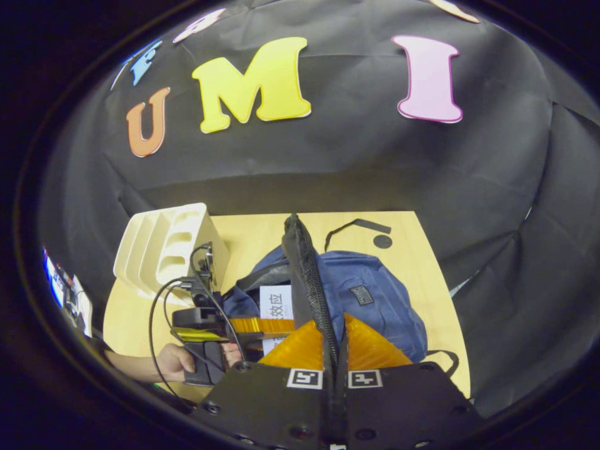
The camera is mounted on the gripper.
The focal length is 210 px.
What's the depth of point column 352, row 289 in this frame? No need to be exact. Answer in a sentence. Point column 352, row 289 sits 42 centimeters from the camera.
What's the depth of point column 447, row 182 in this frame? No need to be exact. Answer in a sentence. Point column 447, row 182 sits 50 centimeters from the camera.
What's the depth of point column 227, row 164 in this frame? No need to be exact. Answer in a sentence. Point column 227, row 164 sits 63 centimeters from the camera.
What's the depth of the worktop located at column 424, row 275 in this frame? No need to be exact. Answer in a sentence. The worktop located at column 424, row 275 sits 45 centimeters from the camera.
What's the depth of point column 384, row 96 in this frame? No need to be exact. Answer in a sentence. Point column 384, row 96 sits 39 centimeters from the camera.
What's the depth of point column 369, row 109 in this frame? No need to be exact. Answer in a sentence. Point column 369, row 109 sits 43 centimeters from the camera.
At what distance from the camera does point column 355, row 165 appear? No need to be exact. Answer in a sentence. The estimated depth of point column 355, row 165 from the camera is 56 centimeters.
